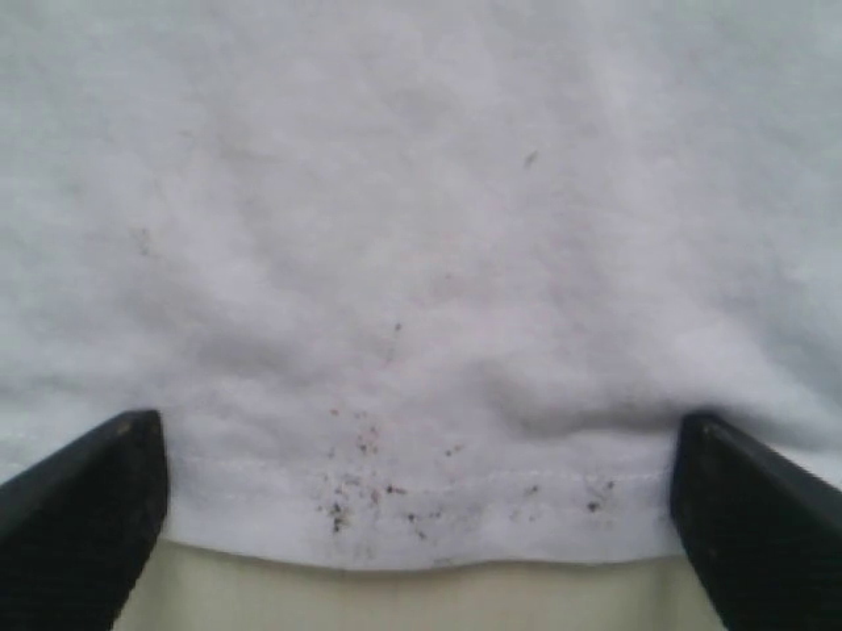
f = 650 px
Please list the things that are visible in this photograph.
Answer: The photograph shows a white cloth with dark specks, a pale surface, and two black gripper fingers.
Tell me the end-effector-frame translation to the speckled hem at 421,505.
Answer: 0.1cm to the left / 0.9cm down / 0.2cm back.
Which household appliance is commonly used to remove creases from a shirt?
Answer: A clothes iron
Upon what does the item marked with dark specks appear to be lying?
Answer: It appears to be lying on a plain, pale cream surface.
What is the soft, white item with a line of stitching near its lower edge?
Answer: A piece of white fabric
